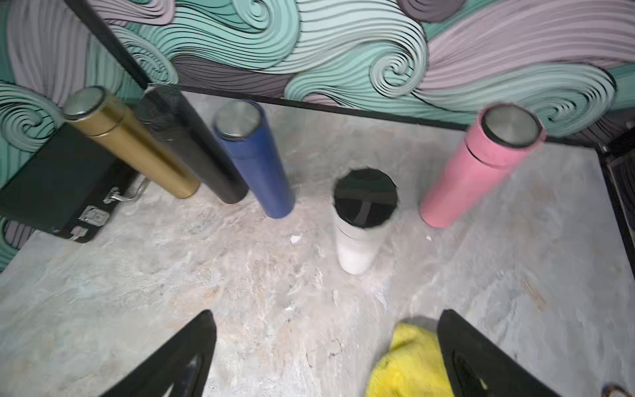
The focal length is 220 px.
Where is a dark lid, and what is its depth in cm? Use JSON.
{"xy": [364, 192], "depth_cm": 20.8}
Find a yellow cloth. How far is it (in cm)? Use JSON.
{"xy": [408, 373], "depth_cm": 29.8}
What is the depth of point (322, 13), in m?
0.423
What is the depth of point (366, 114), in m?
0.562
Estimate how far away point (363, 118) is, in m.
0.543
